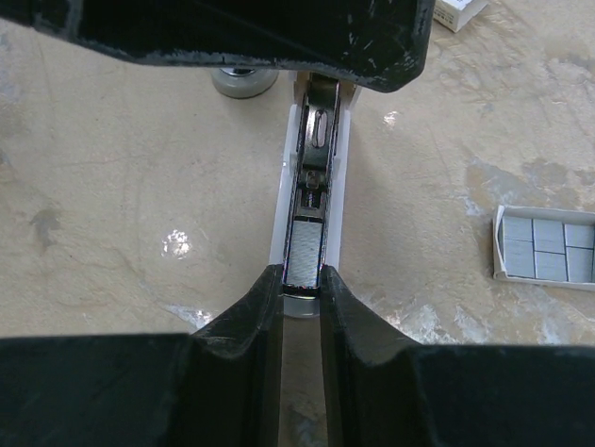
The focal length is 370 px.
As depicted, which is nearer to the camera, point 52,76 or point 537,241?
point 537,241

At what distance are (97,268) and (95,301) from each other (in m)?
0.02

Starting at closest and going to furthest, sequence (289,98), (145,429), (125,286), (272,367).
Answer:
1. (145,429)
2. (272,367)
3. (125,286)
4. (289,98)

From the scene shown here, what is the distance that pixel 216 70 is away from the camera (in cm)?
19.9

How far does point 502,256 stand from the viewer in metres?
0.15

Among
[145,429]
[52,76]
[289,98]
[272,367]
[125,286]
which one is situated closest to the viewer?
[145,429]

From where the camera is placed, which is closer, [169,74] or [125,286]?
[125,286]

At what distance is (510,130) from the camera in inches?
6.98

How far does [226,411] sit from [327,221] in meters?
0.11

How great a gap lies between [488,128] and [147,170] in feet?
0.56

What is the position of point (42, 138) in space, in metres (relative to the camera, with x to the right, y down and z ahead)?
(-0.140, -0.047, 0.206)

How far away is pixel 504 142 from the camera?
0.17 meters

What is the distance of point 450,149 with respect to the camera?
17.7cm

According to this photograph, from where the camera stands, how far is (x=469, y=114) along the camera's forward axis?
0.600ft

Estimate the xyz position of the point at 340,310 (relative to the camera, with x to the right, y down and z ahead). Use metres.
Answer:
(0.011, 0.022, 0.094)

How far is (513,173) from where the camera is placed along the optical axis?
170 mm

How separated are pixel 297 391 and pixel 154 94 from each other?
17.2cm

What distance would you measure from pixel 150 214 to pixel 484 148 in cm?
16.5

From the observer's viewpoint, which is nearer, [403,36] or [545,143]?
[403,36]

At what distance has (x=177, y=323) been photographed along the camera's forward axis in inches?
6.41

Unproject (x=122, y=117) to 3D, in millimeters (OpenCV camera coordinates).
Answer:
(-96, -58, 205)

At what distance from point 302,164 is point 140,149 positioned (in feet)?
0.32

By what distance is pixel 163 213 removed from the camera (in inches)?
7.17
